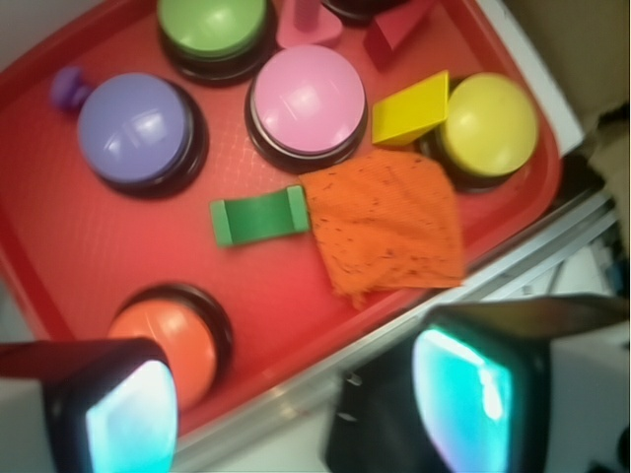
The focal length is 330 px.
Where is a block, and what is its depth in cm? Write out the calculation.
Position in the image: (259, 216)
Edges: (213, 226), (307, 207)
Apparent size = √((307 - 213)² + (226 - 207)²) = 96 px
Real size ≈ 6.0 cm
Distance = focal length × real size / apparent size = 330 × 6.0 / 96 = 20.6 cm
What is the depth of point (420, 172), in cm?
21.4
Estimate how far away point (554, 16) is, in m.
0.245
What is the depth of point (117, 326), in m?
0.202
